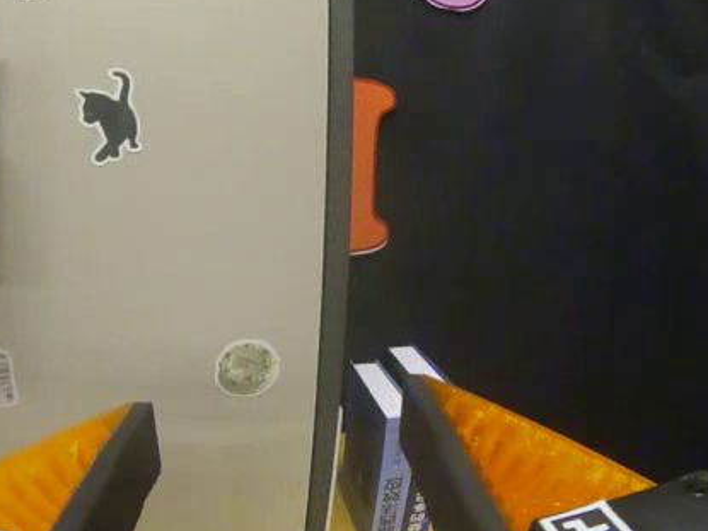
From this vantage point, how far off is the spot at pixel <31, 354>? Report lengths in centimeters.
Approximately 31.8 cm.
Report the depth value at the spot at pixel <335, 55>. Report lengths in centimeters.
Approximately 33.0 cm.
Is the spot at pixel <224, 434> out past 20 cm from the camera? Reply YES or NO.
YES.
